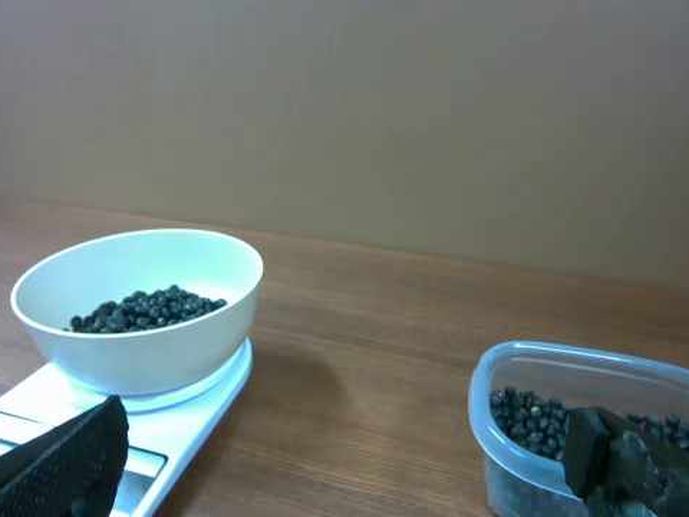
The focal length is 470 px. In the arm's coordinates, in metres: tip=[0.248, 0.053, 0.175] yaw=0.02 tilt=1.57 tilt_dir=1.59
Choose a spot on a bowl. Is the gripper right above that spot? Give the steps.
Bowl: pixel (147, 361)
Where the gripper would land: below the image
Offset right in the image ≈ -0.122 m
Offset up in the image ≈ 0.155 m
Image right, in the arm's axes = (cos(yaw), sin(yaw)) = (cos(0.02), sin(0.02)) = (1.000, 0.020)
Image up, in the arm's axes = (-sin(yaw), cos(yaw)) = (-0.020, 1.000)
Move = offset right × image right + offset up × image up = -0.122 × (1.000, 0.020) + 0.155 × (-0.020, 1.000) = (-0.125, 0.153) m
New position = tip + move = (0.248, 0.053) + (-0.125, 0.153) = (0.123, 0.206) m
Length of the move = √((-0.125)² + 0.153²) = 0.198 m
Lined up (within 0.02 m)? 0.198 ≥ 0.02, so no
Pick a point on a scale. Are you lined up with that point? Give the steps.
Scale: pixel (175, 417)
Where the gripper would land: below the image
Offset right in the image ≈ -0.117 m
Offset up in the image ≈ 0.169 m
Image right, in the arm's axes = (cos(yaw), sin(yaw)) = (cos(0.02), sin(0.02)) = (1.000, 0.020)
Image up, in the arm's axes = (-sin(yaw), cos(yaw)) = (-0.020, 1.000)
Move = offset right × image right + offset up × image up = -0.117 × (1.000, 0.020) + 0.169 × (-0.020, 1.000) = (-0.120, 0.167) m
New position = tip + move = (0.248, 0.053) + (-0.120, 0.167) = (0.128, 0.220) m
Length of the move = √((-0.120)² + 0.167²) = 0.206 m
Lined up (within 0.02 m)? 0.206 ≥ 0.02, so no
